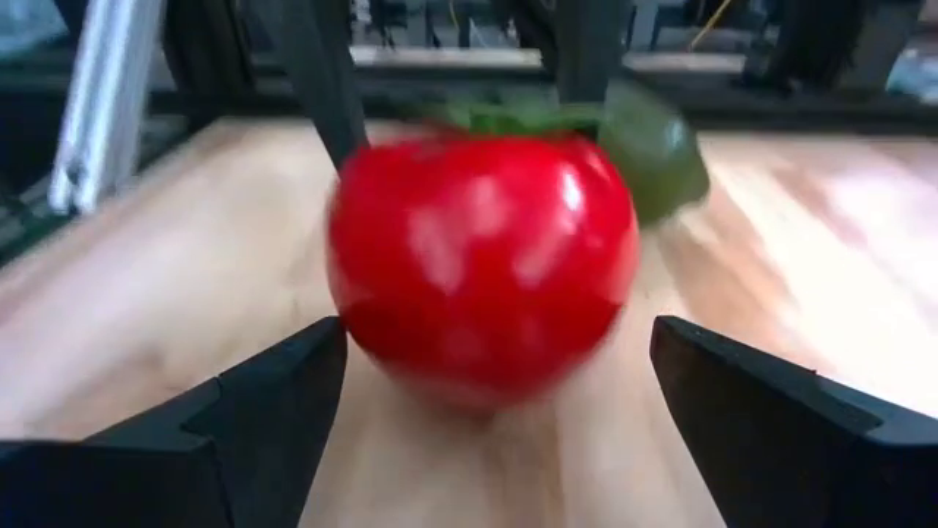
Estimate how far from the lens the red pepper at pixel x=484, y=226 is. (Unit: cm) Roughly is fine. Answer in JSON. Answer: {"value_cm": 8}
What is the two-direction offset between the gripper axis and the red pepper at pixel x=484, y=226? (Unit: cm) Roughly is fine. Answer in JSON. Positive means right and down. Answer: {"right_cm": -1, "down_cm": -3}
